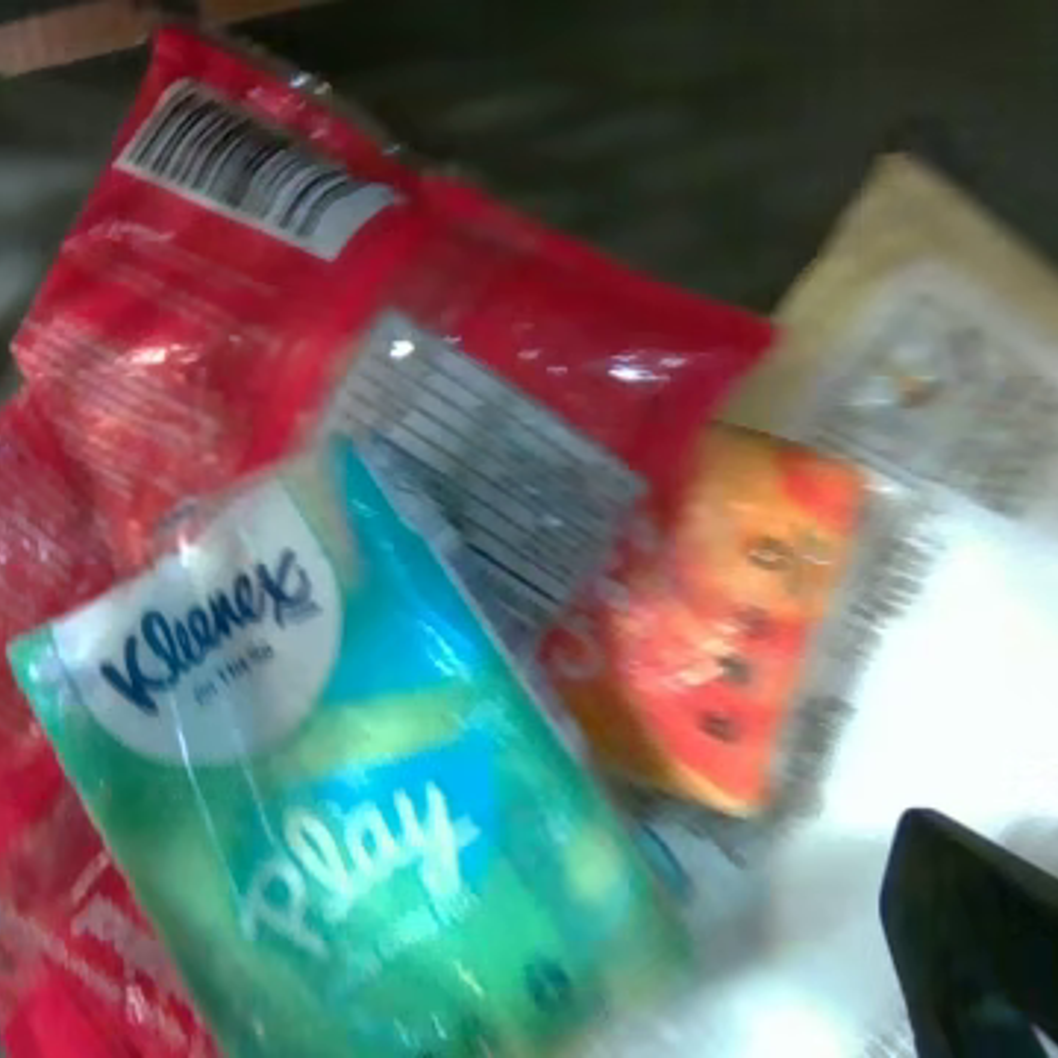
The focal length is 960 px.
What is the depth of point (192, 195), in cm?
14.2
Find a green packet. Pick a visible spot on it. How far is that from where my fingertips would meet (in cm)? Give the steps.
Where the fingertips would meet: pixel (435, 868), depth ≈ 9.5 cm
Green packet: pixel (365, 836), depth ≈ 10.8 cm
Ahead = object depth − fingertip depth = 10.8 − 9.5 = 1.3 cm
Right of the fingertips ≈ -0.8 cm
Down from the fingertips ≈ 0.1 cm
Total distance = √(ahead² + right² + down²) = √(1.3² + (-0.8)² + 0.1²) = 1.5 cm
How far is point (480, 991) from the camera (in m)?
0.11
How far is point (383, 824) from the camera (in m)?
0.11
